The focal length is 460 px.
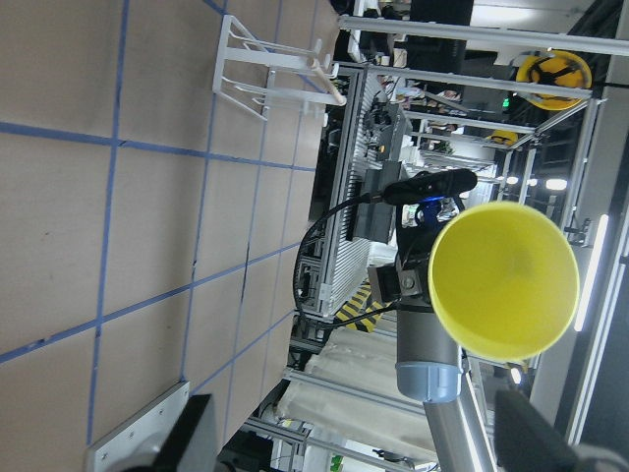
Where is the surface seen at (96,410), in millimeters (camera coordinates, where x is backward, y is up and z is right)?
(-645, -245, -313)

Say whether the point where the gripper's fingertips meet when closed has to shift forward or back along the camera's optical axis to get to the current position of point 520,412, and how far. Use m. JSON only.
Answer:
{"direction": "back", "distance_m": 0.032}

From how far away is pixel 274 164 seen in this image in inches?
43.88

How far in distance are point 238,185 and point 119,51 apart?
0.417 metres

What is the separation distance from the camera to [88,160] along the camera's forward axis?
537 millimetres

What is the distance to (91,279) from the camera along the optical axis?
1.912 feet

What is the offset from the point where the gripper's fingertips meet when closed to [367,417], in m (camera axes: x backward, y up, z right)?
(-2.098, -0.832, 0.234)

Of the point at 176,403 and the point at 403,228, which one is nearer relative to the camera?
the point at 403,228

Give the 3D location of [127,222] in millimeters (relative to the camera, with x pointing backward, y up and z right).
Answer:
(-626, 21, -261)

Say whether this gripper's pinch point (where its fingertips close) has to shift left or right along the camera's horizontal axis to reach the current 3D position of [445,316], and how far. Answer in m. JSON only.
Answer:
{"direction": "right", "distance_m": 0.083}

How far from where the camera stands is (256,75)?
919 mm

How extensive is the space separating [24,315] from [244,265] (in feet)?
1.922

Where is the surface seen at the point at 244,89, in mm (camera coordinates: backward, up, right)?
(-870, 282, -139)

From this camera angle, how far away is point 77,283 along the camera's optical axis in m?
0.560

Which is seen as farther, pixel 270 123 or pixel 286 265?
pixel 286 265

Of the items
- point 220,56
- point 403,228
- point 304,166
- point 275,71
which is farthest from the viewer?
point 304,166

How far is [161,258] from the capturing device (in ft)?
2.373

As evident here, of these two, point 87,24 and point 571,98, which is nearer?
point 87,24

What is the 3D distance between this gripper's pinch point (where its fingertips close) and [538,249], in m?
0.233

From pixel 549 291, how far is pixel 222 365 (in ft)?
2.826

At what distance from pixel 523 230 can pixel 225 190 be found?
65.7 centimetres

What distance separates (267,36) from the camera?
933 millimetres

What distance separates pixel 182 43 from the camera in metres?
0.665

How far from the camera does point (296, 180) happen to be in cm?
130.1

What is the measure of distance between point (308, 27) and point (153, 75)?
64.1 cm

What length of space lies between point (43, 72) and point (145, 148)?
18.7 cm

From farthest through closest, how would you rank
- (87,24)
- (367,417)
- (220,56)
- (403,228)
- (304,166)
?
1. (367,417)
2. (304,166)
3. (220,56)
4. (87,24)
5. (403,228)
